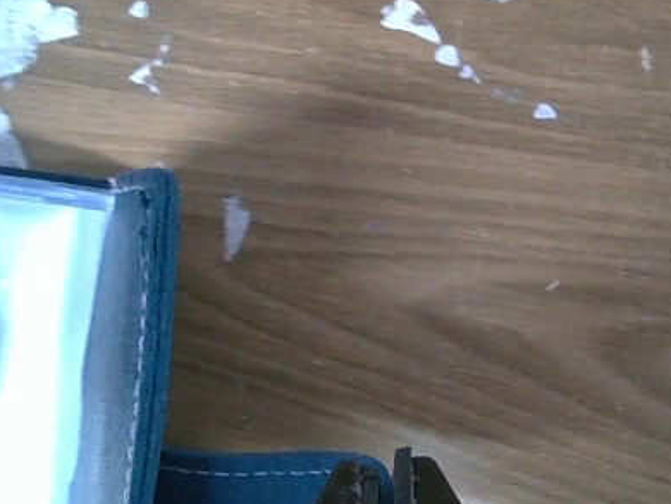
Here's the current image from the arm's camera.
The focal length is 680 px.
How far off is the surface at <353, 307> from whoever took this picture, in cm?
14.4 cm
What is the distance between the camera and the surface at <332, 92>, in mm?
148 mm
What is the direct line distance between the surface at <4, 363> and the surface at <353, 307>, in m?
0.078 m
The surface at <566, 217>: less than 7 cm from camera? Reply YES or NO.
NO
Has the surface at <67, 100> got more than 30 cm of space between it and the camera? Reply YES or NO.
NO
